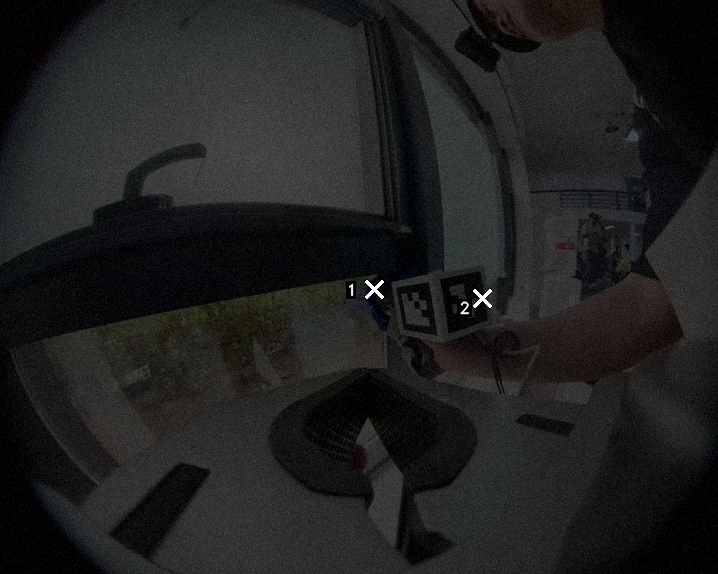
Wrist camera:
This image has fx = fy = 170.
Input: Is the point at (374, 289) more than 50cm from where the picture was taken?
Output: no
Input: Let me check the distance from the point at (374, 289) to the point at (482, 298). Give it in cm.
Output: It comes to 20.3cm.
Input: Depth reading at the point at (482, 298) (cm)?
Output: The point at (482, 298) sits about 15.2cm away.
